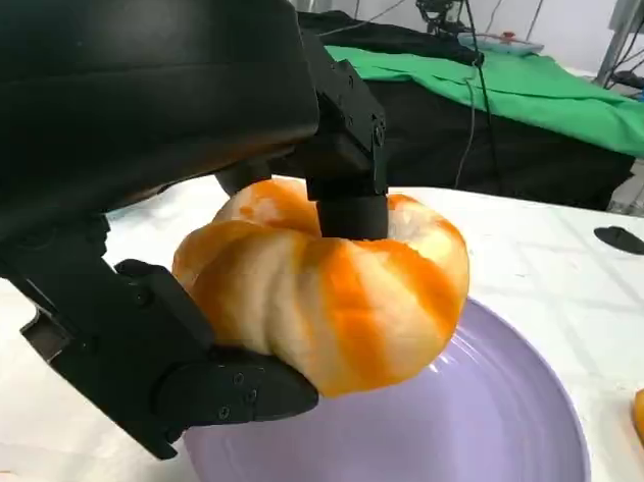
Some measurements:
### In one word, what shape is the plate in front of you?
Round

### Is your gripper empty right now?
No, it's holding something.

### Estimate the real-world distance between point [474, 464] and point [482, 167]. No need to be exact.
59 cm

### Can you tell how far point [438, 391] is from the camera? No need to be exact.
23 cm

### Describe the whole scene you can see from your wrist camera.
My black gripper is holding a piece of bread, or something that looks like it, with orange-brown and cream stripes, above a purple plate on a white surface. Behind the table there is green and black cloth, with some thin cables hanging in front of it. Part of an orange object shows at the right edge.

